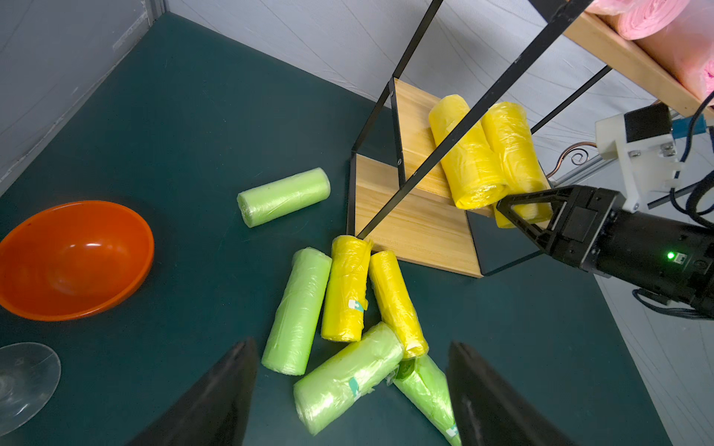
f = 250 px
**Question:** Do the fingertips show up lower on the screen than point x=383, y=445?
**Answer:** No.

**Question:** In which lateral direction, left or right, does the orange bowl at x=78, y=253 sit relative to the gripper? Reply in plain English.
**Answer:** With the gripper as reference, the orange bowl at x=78, y=253 sits to the left.

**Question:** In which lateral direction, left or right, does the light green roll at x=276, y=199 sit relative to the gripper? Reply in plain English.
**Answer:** With the gripper as reference, the light green roll at x=276, y=199 sits to the left.

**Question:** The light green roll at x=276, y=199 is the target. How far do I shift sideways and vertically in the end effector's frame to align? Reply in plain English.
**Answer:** Aligning the claw with the light green roll at x=276, y=199 in the tool frame takes 11.2 cm left and 5.5 cm down.

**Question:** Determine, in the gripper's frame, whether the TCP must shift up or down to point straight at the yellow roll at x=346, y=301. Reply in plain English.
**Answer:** In gripper coordinates, pointing straight at the yellow roll at x=346, y=301 requires the gripper to move down.

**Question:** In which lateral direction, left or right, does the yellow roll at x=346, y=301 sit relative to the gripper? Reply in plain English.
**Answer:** With the gripper as reference, the yellow roll at x=346, y=301 sits to the left.

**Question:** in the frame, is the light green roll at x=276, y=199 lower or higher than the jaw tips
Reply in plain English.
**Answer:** In the frame, the light green roll at x=276, y=199 appears higher than the jaw tips.

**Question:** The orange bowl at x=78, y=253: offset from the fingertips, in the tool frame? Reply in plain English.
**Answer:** Measured from the fingertips in the gripper frame, the orange bowl at x=78, y=253 lies 29.0 cm left, 6.4 cm down and 15.6 cm forward.

